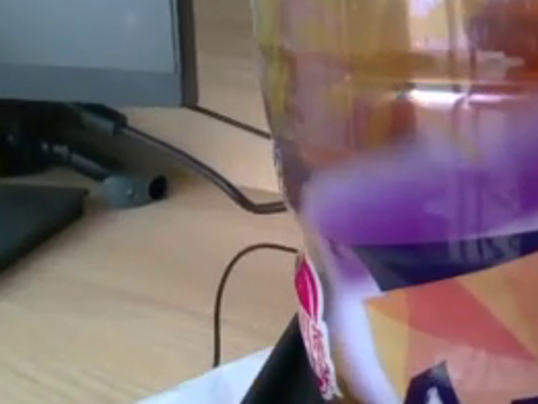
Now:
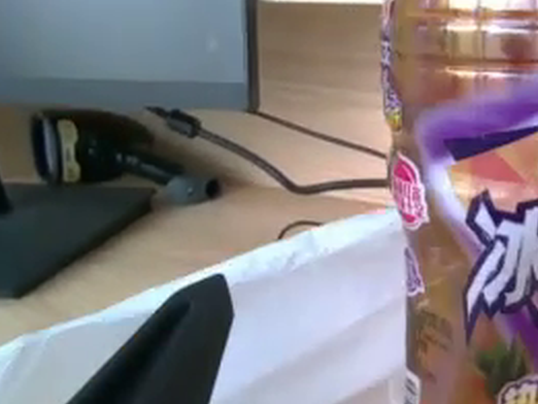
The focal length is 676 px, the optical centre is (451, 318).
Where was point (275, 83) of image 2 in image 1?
[227, 61]
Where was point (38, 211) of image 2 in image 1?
out of view
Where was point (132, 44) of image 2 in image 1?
[26, 16]
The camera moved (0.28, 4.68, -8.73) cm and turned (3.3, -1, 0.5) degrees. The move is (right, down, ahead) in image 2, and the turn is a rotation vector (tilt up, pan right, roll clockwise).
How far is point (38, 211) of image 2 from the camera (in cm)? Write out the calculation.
Same point in image 1: out of view, so can't triangulate
Depth ~ 49.7 cm
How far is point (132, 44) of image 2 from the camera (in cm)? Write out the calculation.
Same point in image 1: (26, 16)
Lens distortion: too large to triangulate
Depth ~ 39.4 cm
